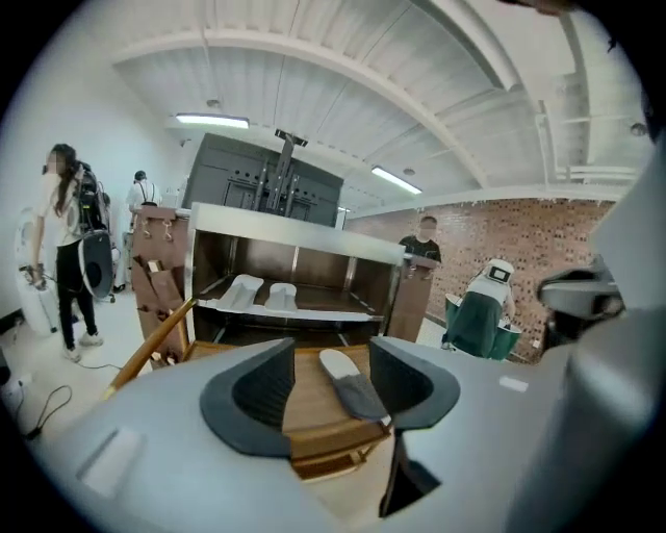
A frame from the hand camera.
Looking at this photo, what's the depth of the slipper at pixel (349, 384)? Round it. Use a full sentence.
Looking through the camera, the slipper at pixel (349, 384) is about 1 ft away.
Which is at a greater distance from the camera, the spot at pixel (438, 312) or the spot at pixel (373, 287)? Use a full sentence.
Out of the spot at pixel (438, 312) and the spot at pixel (373, 287), the one further from the camera is the spot at pixel (438, 312).
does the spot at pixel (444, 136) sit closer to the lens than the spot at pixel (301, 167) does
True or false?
False.
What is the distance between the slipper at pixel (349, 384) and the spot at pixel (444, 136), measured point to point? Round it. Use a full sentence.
The direct distance between the slipper at pixel (349, 384) and the spot at pixel (444, 136) works out to 9 ft.
